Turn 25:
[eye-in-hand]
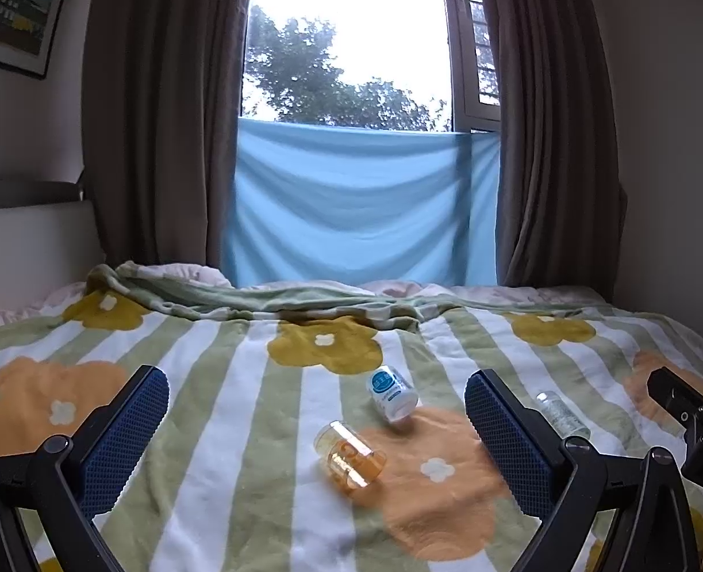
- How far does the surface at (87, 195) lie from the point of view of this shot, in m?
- 0.97 metres
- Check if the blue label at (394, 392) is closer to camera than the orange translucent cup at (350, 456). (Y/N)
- N
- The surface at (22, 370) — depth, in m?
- 0.36 metres
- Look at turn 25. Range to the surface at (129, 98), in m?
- 0.92 metres
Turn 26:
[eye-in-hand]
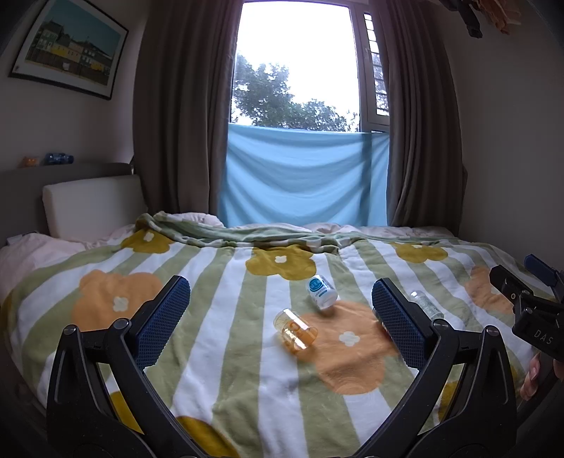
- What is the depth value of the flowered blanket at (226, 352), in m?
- 0.35 metres
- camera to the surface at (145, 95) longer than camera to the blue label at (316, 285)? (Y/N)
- Y
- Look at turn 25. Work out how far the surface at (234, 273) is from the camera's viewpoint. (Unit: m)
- 1.31 metres
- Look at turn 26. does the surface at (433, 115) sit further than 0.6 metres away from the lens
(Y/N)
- Y
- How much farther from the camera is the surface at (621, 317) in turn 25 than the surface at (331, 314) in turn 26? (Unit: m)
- 0.29 metres
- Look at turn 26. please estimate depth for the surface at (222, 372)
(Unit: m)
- 0.31 metres
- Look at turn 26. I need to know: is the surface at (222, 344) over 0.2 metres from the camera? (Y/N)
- Y
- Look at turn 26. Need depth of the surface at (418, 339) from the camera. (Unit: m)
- 0.06 metres
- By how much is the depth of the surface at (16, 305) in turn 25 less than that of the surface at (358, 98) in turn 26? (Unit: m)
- 0.68 metres
